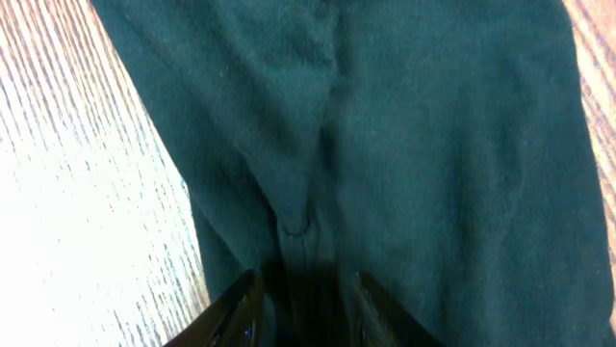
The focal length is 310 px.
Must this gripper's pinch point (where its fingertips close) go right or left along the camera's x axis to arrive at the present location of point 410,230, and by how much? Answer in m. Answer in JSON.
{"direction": "right", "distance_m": 0.040}

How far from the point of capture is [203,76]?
11.3 centimetres

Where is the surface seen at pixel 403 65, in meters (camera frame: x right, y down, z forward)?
(0.039, -0.043, 0.125)

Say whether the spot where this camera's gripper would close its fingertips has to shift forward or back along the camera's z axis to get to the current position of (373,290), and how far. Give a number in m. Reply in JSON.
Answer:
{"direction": "back", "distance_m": 0.018}

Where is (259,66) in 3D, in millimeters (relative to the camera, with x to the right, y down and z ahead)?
(-17, -39, 115)

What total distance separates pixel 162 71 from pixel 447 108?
0.365 feet

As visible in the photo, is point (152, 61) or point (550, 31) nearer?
point (152, 61)

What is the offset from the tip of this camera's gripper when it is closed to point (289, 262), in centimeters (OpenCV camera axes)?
(-0.5, -0.3, 1.6)

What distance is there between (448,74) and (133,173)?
0.131m

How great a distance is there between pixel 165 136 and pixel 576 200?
0.550 ft

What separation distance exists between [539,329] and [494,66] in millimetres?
106

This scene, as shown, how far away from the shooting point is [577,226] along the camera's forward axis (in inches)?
5.03

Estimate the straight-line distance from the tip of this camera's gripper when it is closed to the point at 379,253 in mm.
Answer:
35

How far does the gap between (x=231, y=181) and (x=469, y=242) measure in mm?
92

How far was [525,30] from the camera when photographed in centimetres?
13.5

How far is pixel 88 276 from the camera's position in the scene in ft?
0.374

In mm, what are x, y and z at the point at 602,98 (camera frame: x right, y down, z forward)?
(135, -33, 141)

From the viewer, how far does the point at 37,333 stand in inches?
4.37

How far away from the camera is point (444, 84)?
0.127 m

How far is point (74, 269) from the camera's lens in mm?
114

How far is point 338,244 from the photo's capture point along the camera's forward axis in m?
0.114

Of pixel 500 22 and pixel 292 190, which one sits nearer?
pixel 292 190

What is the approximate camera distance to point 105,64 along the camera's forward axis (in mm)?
119
